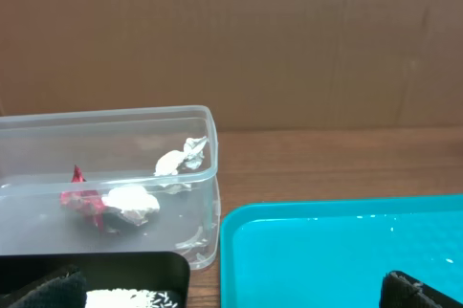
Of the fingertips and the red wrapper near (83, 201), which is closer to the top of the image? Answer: the red wrapper near (83, 201)
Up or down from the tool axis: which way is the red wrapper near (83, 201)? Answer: down
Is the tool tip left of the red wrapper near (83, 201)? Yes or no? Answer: no
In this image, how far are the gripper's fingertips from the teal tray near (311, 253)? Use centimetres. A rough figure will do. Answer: 25cm
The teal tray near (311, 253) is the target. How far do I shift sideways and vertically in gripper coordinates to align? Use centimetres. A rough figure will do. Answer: right by 8cm; down by 15cm
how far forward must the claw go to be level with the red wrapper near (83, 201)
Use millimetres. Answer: 161mm
